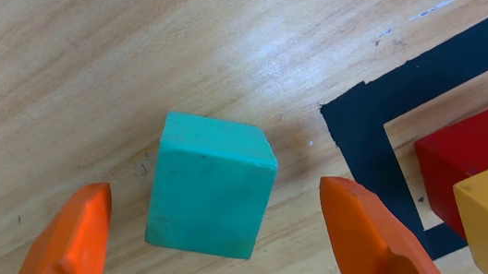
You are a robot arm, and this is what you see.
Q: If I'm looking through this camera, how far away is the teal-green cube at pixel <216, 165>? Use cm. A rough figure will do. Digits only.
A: 12
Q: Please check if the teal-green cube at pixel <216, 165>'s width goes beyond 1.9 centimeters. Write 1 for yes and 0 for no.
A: 1
